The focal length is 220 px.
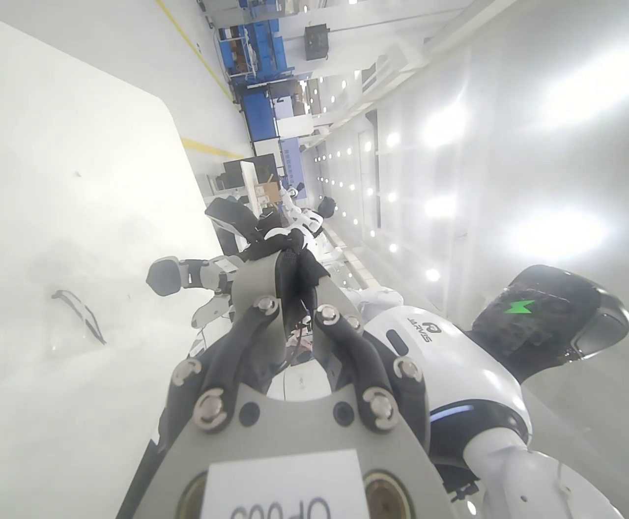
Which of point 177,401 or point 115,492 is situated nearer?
point 177,401

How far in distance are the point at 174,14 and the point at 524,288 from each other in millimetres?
4343

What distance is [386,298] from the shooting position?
688 millimetres

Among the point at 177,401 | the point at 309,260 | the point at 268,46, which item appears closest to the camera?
the point at 177,401

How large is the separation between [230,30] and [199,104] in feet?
9.491

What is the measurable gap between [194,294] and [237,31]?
615.4 centimetres

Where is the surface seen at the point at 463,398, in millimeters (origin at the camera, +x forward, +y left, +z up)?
(367, -270, -235)

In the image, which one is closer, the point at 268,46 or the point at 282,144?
the point at 268,46

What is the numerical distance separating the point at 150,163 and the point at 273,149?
618.7cm

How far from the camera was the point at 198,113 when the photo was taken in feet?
9.460

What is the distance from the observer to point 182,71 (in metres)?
2.622

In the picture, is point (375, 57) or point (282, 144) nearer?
point (375, 57)

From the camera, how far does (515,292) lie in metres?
0.503

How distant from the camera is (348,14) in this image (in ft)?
14.077

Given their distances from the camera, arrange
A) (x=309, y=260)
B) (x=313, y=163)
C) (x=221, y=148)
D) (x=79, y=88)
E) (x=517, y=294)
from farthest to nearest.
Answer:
1. (x=313, y=163)
2. (x=221, y=148)
3. (x=517, y=294)
4. (x=79, y=88)
5. (x=309, y=260)

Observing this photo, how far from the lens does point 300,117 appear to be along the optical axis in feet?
20.151

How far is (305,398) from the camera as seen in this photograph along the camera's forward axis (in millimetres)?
443

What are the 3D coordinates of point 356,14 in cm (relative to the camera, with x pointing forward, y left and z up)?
(428.6, -104.8, 475.9)

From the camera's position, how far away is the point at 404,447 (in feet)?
0.174

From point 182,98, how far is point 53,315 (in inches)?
121.69

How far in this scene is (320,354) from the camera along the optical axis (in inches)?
3.69

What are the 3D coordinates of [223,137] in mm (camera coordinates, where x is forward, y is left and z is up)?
(3860, 1394, 2122)

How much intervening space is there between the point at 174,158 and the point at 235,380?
2.530 feet
